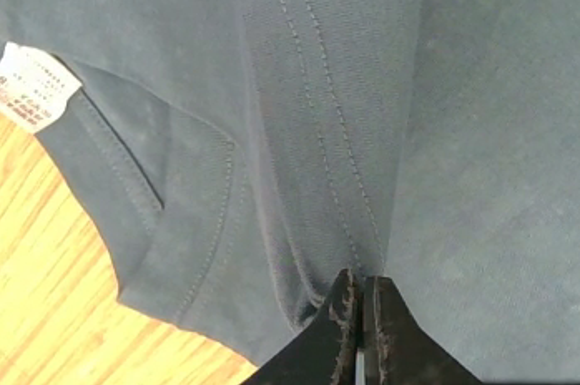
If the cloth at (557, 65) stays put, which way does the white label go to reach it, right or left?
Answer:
Right.
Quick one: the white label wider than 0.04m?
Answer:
Nope.
